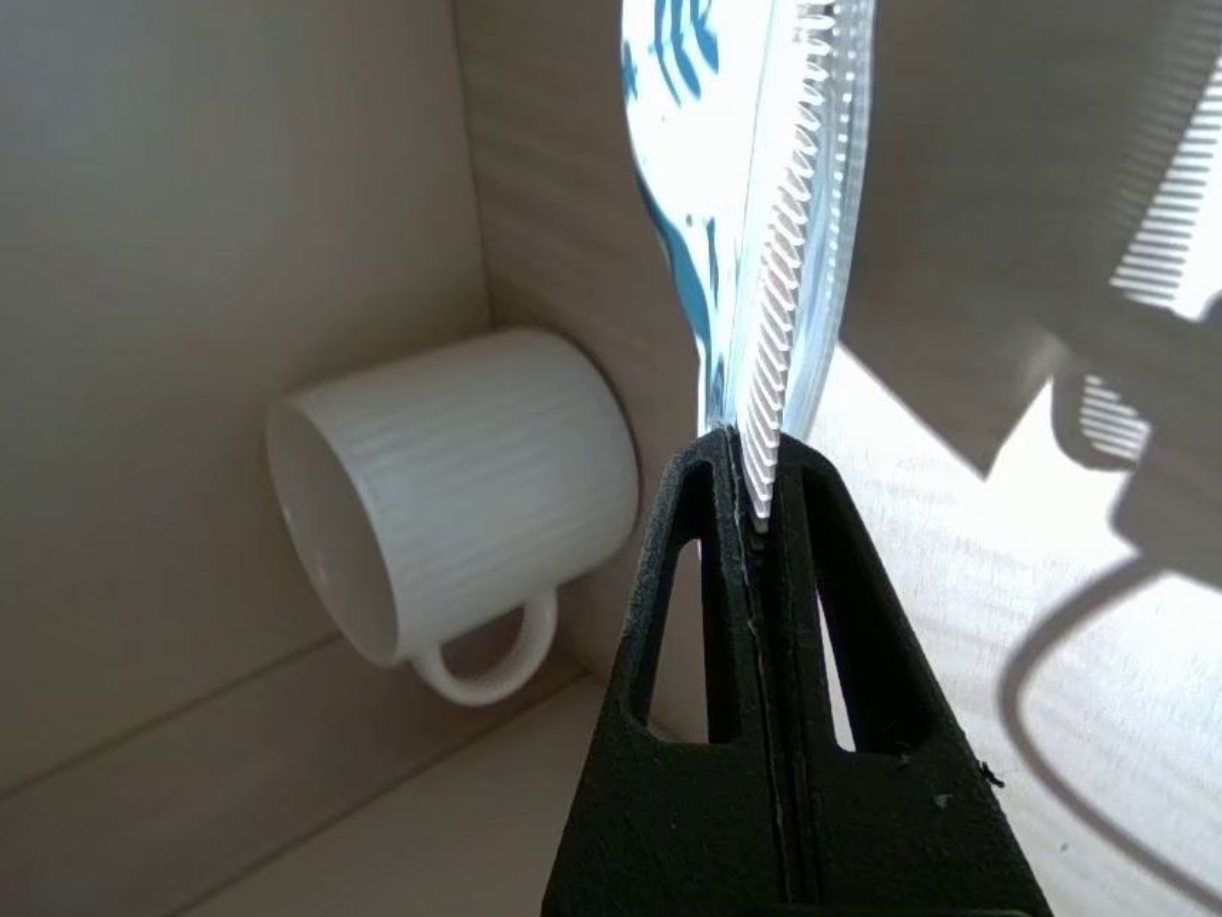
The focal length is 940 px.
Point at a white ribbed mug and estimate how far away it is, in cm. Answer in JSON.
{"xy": [465, 494], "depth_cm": 28.0}
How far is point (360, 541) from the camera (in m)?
0.283
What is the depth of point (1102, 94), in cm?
17.0
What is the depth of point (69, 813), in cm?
30.3
